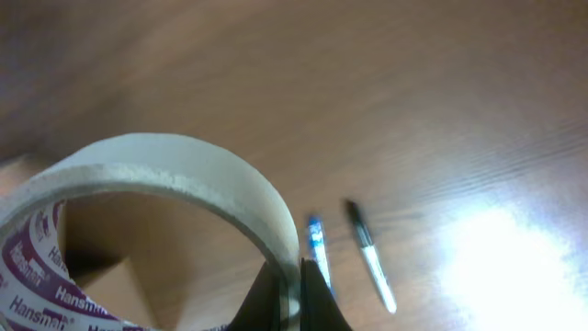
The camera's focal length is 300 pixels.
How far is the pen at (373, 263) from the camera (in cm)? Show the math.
Real span ~ 14.4 cm
Edges: (348, 200), (393, 313)
Span in pixels = sqrt((393 - 348)**2 + (313 - 200)**2) = 122 px
Distance = focal length * real span / span in pixels = 300 * 14.4 / 122 = 35.4 cm
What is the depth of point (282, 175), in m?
0.331
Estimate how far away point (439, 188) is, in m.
0.316
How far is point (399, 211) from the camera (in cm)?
32.4
